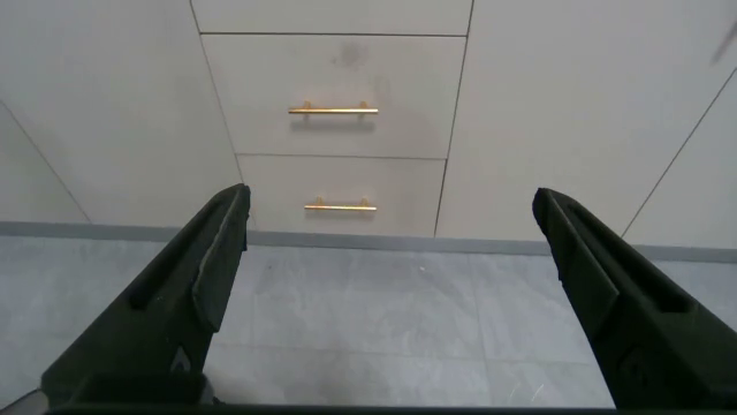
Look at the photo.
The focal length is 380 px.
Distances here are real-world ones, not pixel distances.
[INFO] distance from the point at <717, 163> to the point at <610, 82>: 32.7 cm
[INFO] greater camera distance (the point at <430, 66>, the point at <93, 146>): the point at <93, 146>
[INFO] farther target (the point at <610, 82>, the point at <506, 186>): the point at <506, 186>
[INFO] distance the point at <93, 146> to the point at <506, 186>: 90.2 cm
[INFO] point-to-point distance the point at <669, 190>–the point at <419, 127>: 59.6 cm
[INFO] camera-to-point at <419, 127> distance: 73.1 cm
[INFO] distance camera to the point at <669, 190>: 83.5 cm
